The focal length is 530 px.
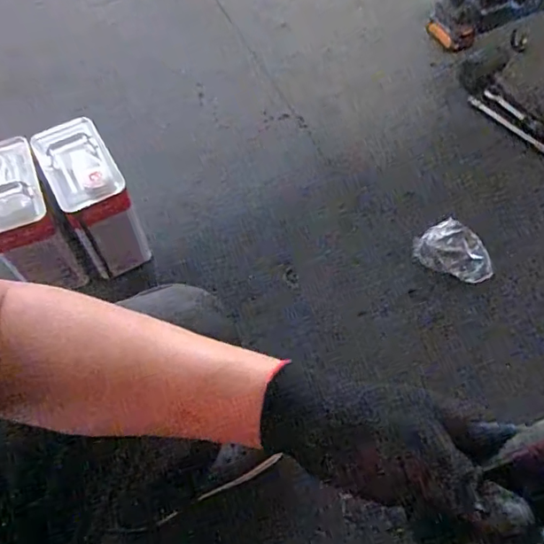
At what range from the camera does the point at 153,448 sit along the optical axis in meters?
0.402

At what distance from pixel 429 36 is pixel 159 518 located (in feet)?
4.388

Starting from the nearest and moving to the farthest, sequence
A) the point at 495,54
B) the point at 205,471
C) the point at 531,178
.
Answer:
1. the point at 205,471
2. the point at 531,178
3. the point at 495,54

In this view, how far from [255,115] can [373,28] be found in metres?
0.421

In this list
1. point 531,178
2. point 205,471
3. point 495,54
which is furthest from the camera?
point 495,54

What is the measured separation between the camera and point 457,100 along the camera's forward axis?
1285 millimetres

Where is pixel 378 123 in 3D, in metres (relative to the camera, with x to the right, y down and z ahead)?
(0.263, -0.366, 1.309)

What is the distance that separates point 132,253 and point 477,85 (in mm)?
921

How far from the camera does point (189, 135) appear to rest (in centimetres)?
141.0

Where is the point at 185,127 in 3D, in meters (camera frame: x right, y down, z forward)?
(-0.227, -0.381, 1.396)

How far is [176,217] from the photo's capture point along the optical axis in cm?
120.5

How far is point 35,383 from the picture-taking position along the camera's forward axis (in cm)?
34.4

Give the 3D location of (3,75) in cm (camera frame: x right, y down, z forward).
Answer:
(-70.1, -51.3, 138.7)

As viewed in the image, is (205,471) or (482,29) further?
(482,29)

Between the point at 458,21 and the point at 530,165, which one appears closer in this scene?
the point at 530,165

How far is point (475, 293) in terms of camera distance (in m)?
1.017

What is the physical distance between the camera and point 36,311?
354 millimetres

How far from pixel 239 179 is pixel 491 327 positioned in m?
0.636

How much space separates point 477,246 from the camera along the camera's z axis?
1.067m

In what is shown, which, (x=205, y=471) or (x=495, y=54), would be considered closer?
(x=205, y=471)

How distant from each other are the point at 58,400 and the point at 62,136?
0.640 metres

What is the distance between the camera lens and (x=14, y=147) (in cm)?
86.6

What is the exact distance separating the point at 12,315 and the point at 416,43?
132.0 cm
